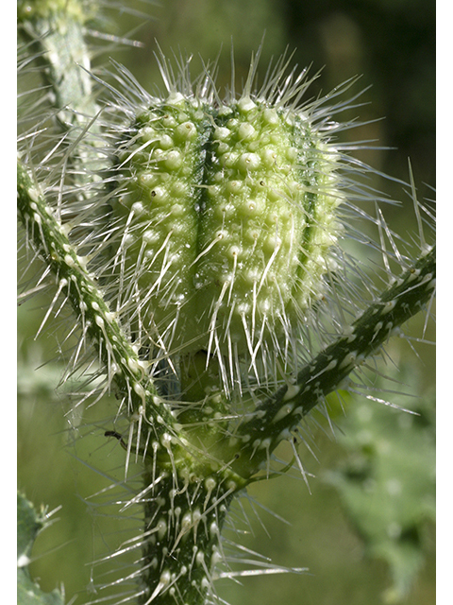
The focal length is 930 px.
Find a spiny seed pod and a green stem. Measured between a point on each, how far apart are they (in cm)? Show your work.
Spiny seed pod: at (223, 224), depth ≈ 7.2 cm
Green stem: at (89, 305), depth ≈ 7.2 cm
Offset across the image ≈ 1.2 cm
Depth offset = 7.2 - 7.2 = 0.0 cm
Total distance = sqrt(offset across the image^2 + depth offset^2) = sqrt(1.2^2 + 0.0^2) = 1.2 cm
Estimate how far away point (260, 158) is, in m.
0.073
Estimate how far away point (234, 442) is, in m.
0.077
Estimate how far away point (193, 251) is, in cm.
7.4
